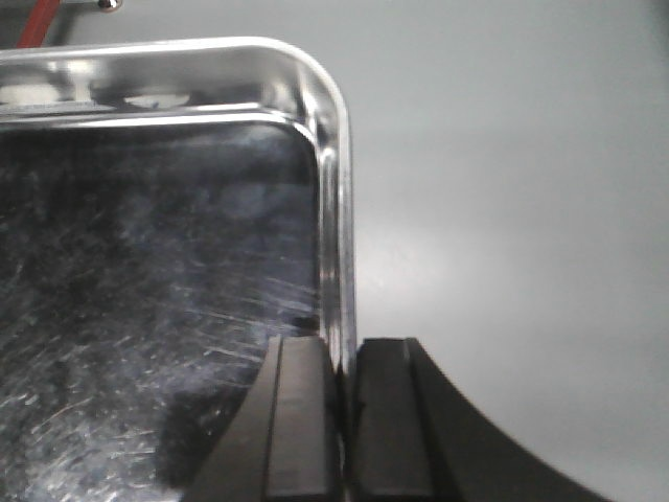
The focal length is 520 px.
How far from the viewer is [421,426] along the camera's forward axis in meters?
0.084

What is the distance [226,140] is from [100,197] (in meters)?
0.041

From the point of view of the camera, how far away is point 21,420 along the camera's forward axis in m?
0.139

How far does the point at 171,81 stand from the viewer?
166mm

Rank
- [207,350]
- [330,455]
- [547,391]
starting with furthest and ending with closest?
[547,391] > [207,350] > [330,455]

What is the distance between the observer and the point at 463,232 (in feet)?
3.839

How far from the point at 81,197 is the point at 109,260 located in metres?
0.022

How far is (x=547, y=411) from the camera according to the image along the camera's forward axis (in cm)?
108.3

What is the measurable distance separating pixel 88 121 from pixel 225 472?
0.127m

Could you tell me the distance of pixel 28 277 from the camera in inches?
5.86

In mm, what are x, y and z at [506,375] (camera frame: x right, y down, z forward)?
(377, 312, 1133)

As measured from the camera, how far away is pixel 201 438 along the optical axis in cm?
13.7

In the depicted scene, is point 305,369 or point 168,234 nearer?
point 305,369

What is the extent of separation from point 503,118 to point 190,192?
114.9cm

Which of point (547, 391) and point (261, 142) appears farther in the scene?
point (547, 391)

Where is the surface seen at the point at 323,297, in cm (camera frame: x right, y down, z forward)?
(-0.3, 1.9, 15.1)

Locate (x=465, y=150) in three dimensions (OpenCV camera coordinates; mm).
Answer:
(281, -181, 1105)

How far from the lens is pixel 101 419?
0.138 meters

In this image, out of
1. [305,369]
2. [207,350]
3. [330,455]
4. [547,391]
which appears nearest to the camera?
[330,455]

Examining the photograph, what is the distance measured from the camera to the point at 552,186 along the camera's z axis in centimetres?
113.6

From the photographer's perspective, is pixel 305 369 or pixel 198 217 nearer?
pixel 305 369

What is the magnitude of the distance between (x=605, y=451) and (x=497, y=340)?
311 millimetres

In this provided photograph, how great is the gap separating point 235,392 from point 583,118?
1.313 metres
